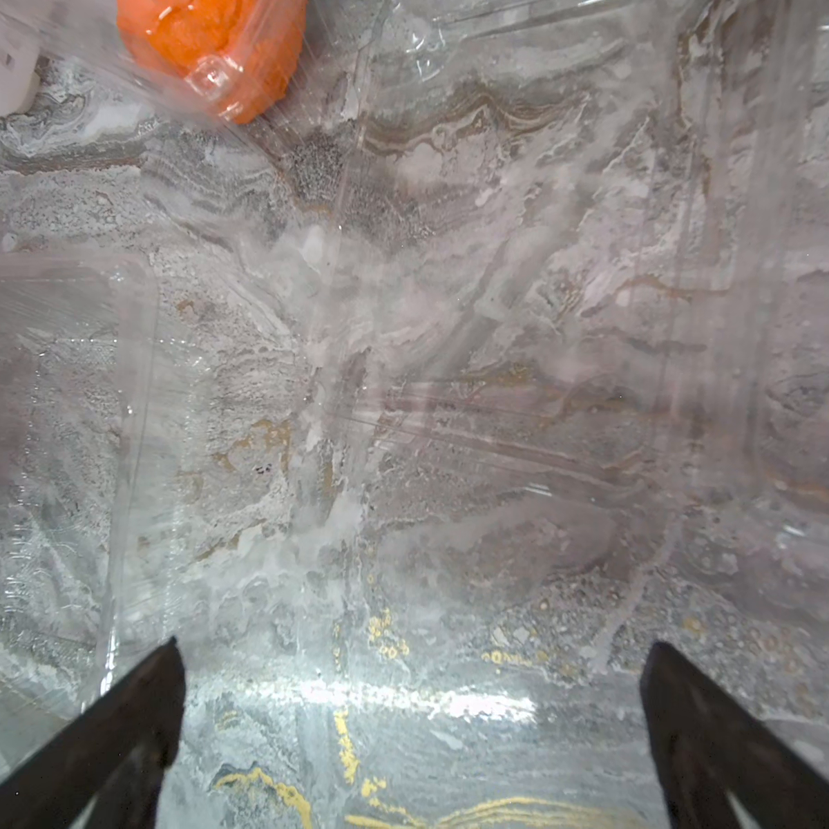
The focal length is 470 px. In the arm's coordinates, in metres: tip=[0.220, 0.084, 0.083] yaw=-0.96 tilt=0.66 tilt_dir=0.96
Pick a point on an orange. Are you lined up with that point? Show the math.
Orange: at (228, 44)
Spot straight below the gripper: (462, 590)
Gap right in the image ~ -0.073 m
Gap up in the image ~ 0.176 m
Image right, in the arm's axes = (cos(yaw), sin(yaw)) = (cos(-0.96), sin(-0.96)) = (0.574, -0.819)
Image up, in the arm's axes = (-sin(yaw), cos(yaw)) = (0.819, 0.574)
Move = gap right * image right + gap up * image up = -0.073 * (0.574, -0.819) + 0.176 * (0.819, 0.574) = (0.102, 0.161) m
Target = tip + move = (0.220, 0.084) + (0.102, 0.161) = (0.322, 0.245) m
Length of the move = sqrt(0.102**2 + 0.161**2) = 0.191 m
Lined up (within 0.02 m)? 0.191 >= 0.02, so no
